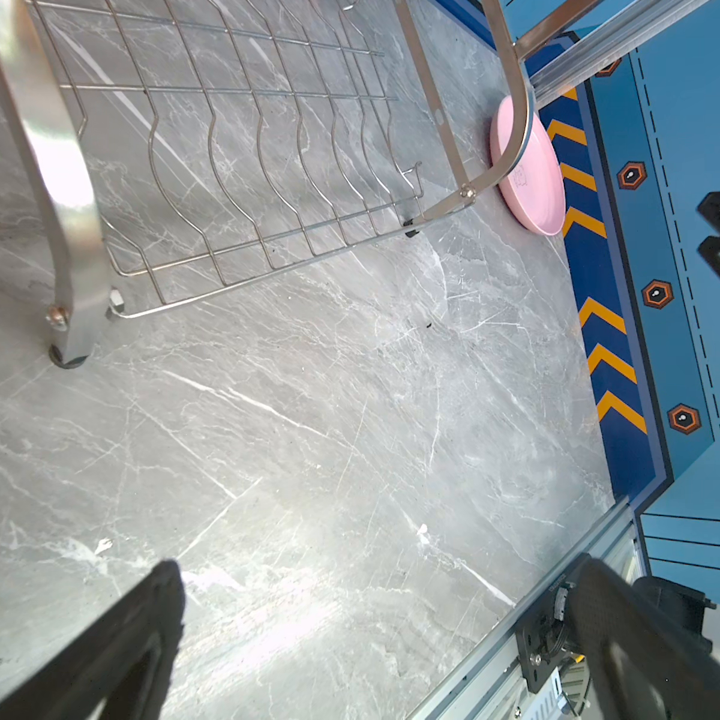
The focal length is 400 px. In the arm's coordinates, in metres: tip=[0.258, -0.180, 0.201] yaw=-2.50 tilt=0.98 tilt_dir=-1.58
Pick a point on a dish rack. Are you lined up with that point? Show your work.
Dish rack: pixel (223, 233)
Where the gripper would land if lowered vertically: (153, 518)
Error right in the picture ≈ 0.020 m
Error up in the picture ≈ 0.174 m
Picture right, in the arm's axes = (cos(yaw), sin(yaw)) = (cos(-2.50), sin(-2.50)) = (-0.801, -0.598)
Picture up, in the arm's axes = (-sin(yaw), cos(yaw)) = (0.598, -0.801)
Move = error right · picture right + error up · picture up = 0.020 · (-0.801, -0.598) + 0.174 · (0.598, -0.801) = (0.088, -0.151) m
New position = tip + move = (0.258, -0.180) + (0.088, -0.151) = (0.346, -0.331) m
Distance to move = √(0.088² + (-0.151)²) = 0.175 m
Lined up (within 0.02 m)? 0.175 ≥ 0.02, so no
